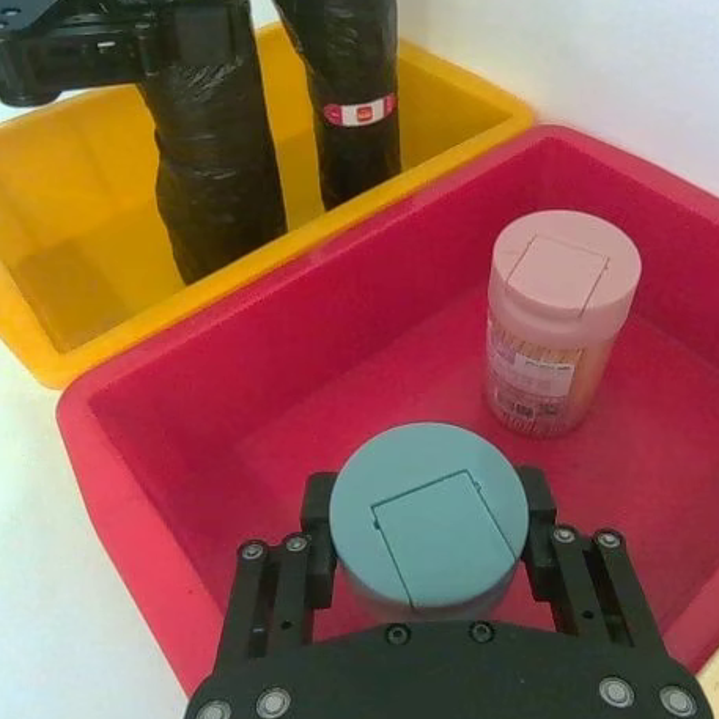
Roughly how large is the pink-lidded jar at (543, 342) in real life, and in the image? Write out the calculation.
Physical span ≈ 8.9 cm
Endpoints: (518, 430), (581, 212)
Span in pixels = √((581 − 518)² + (430 − 212)²) = 227 px
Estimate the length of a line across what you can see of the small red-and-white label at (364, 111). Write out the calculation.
Physical span ≈ 3.3 cm
Endpoints: (326, 118), (395, 107)
Span in pixels = √((395 − 326)² + (118 − 107)²) = 70 px
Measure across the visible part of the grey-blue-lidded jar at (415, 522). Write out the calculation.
Physical span ≈ 4.6 cm
Endpoints: (331, 522), (527, 522)
Span in pixels = 527 − 331 = 196 px
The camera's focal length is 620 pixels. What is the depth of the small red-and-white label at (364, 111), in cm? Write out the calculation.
Depth = focal length × physical span ÷ span in pixels = 620 × 3.3 ÷ 70 = 29.2 cm
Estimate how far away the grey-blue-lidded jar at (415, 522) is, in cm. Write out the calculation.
Depth = focal length × physical span ÷ span in pixels = 620 × 4.6 ÷ 196 = 14.6 cm
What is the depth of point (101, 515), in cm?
17.1
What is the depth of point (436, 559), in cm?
13.9
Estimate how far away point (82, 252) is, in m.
0.34
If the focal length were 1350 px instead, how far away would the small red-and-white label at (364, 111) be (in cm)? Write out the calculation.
Depth = focal length × physical span ÷ span in pixels = 1350 × 3.3 ÷ 70 = 63.6 cm
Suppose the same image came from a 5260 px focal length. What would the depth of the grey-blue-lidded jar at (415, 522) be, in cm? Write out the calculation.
Depth = focal length × physical span ÷ span in pixels = 5260 × 4.6 ÷ 196 = 123.4 cm
